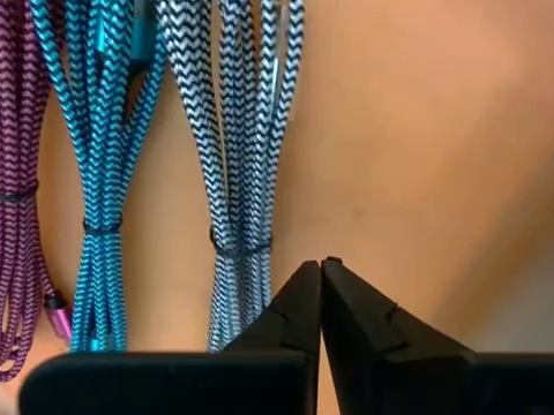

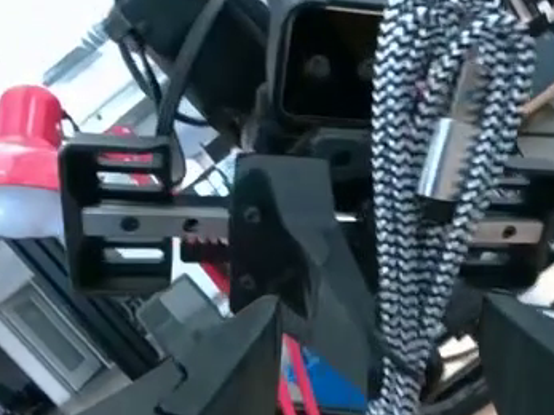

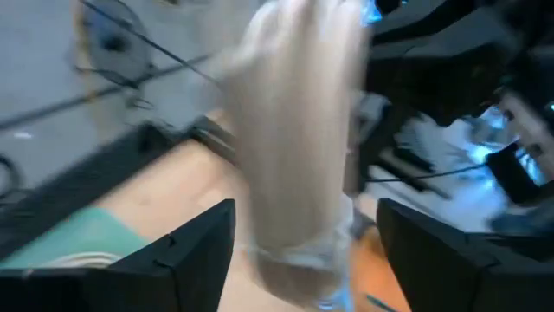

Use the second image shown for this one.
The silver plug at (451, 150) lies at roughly 0.104 metres from the camera.
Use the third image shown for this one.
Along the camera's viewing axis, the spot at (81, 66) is 2.078 metres out.
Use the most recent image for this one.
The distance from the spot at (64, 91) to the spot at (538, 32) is 2.327 metres.
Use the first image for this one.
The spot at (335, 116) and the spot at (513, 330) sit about 0.115 metres from each other.
